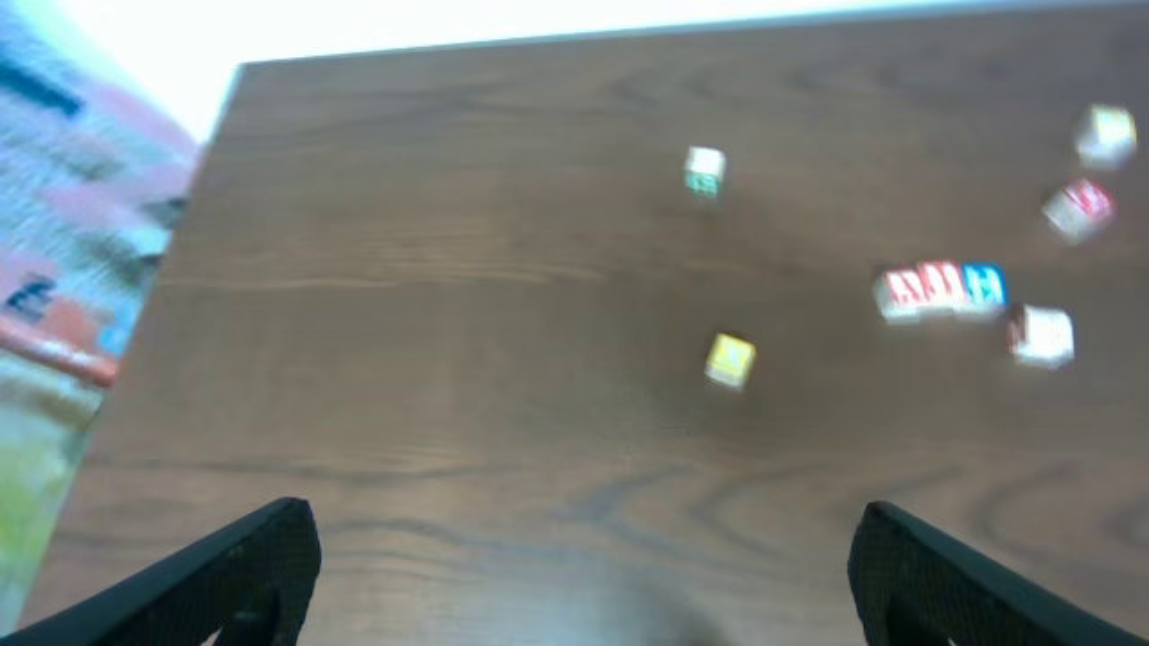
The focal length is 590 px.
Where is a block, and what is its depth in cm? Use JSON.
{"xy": [731, 352], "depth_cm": 49.4}
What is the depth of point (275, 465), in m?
0.539
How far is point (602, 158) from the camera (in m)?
0.639
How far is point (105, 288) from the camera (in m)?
0.843
